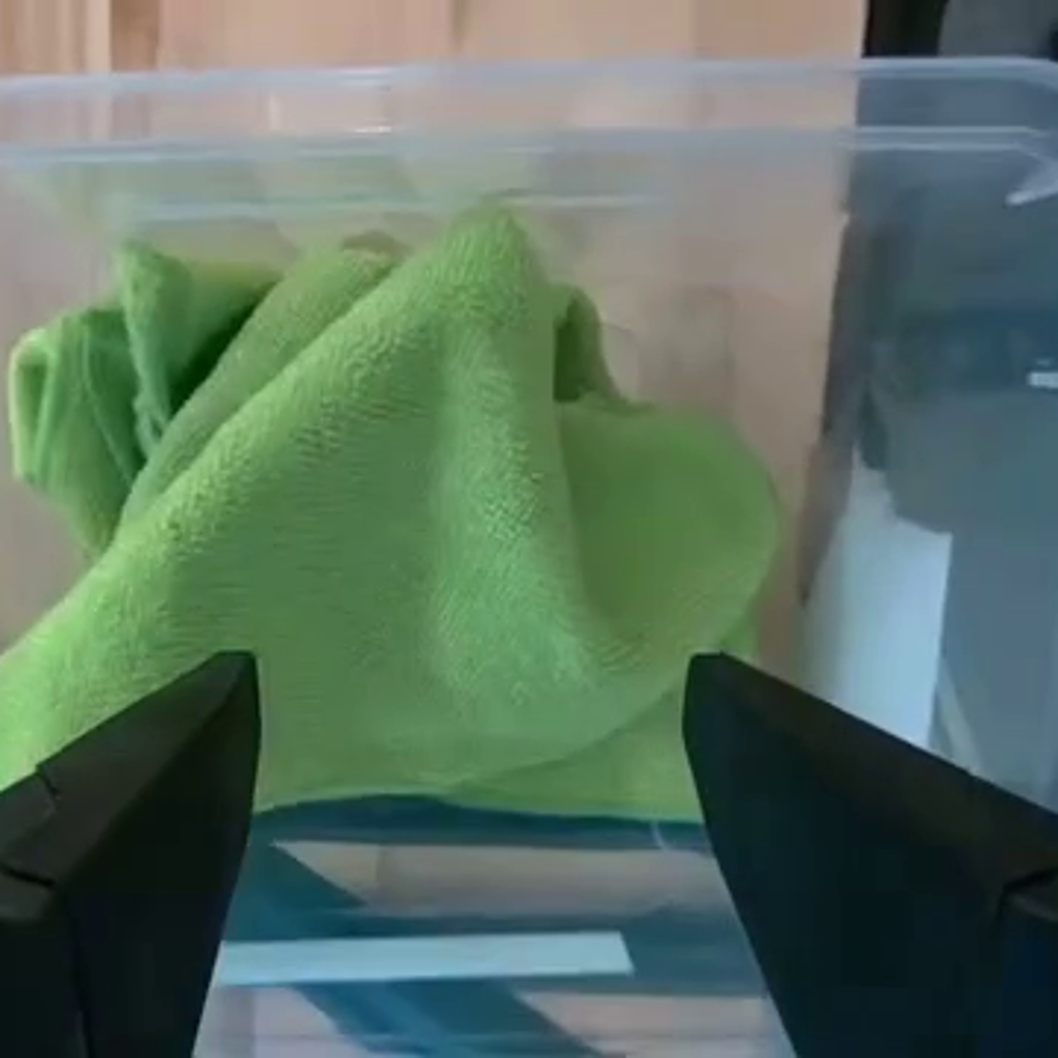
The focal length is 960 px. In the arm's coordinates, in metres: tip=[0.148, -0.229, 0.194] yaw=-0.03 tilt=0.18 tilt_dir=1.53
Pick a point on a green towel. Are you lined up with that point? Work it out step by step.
Green towel: at (392, 504)
Spot straight below the gripper: (448, 562)
Error right in the picture ≈ -0.011 m
Error up in the picture ≈ 0.013 m
Picture right, in the arm's axes = (cos(yaw), sin(yaw)) = (cos(-0.03), sin(-0.03)) = (1.000, -0.030)
Picture up, in the arm's axes = (-sin(yaw), cos(yaw)) = (0.030, 1.000)
Move = error right * picture right + error up * picture up = -0.011 * (1.000, -0.030) + 0.013 * (0.030, 1.000) = (-0.011, 0.013) m
Target = tip + move = (0.148, -0.229) + (-0.011, 0.013) = (0.137, -0.216) m
Distance to move = sqrt((-0.011)^2 + 0.013^2) = 0.017 m
Lined up (within 0.02 m)? 0.017 < 0.02, so yes
